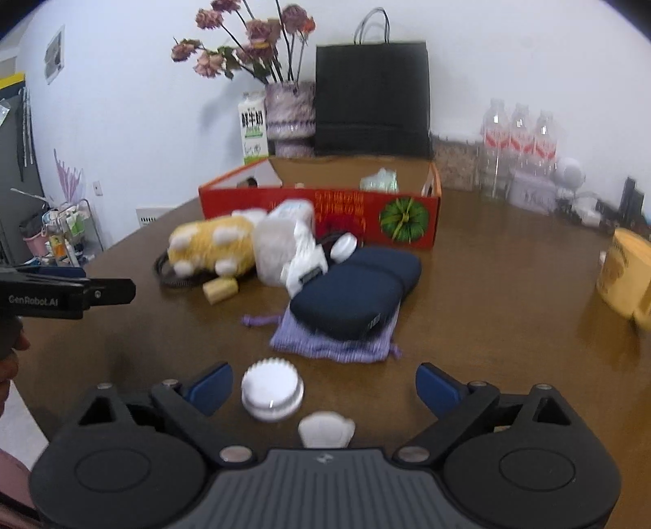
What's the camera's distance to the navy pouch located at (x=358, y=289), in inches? Around 8.8 in
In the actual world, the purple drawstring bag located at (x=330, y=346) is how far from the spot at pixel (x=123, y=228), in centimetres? Around 159.8 cm
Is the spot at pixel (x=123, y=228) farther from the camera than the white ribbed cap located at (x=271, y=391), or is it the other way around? The spot at pixel (x=123, y=228)
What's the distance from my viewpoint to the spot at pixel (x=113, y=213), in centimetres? Around 129.6 cm
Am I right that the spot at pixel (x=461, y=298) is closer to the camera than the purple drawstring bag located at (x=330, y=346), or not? No
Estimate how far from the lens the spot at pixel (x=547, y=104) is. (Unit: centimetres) Around 45.6 cm
